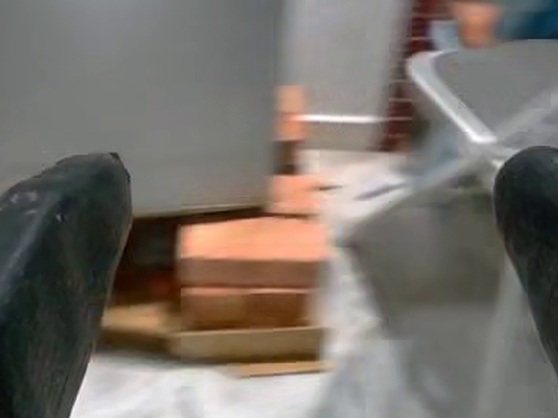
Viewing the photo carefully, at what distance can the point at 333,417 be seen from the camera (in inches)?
34.32

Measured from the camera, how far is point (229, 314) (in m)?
0.894

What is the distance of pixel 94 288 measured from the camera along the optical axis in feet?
0.283

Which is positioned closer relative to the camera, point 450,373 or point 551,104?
point 551,104

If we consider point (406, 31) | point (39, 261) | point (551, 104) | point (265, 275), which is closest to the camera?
point (39, 261)

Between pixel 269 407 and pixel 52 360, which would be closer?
pixel 52 360

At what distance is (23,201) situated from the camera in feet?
0.246

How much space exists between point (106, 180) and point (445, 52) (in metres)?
0.824

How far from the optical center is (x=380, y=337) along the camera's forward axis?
965 mm

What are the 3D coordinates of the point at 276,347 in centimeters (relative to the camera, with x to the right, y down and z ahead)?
(-0.3, 20.8, 91.0)

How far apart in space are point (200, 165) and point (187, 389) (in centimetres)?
33.3

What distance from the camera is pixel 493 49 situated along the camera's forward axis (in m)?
0.837

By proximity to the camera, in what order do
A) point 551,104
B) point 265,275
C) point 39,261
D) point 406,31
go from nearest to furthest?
point 39,261 → point 551,104 → point 265,275 → point 406,31

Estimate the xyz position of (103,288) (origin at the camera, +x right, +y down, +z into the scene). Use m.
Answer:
(-0.027, 0.012, 0.092)

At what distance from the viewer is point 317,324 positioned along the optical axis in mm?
924

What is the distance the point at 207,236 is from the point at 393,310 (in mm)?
358

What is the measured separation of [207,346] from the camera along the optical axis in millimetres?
895

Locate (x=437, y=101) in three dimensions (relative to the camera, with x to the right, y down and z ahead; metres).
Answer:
(0.215, -0.146, 0.789)

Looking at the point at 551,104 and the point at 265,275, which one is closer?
the point at 551,104

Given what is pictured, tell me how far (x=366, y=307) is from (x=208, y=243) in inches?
12.45

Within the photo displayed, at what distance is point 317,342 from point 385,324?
0.135 m

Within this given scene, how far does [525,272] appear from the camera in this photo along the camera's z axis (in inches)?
3.77

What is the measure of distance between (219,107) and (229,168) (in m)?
0.095
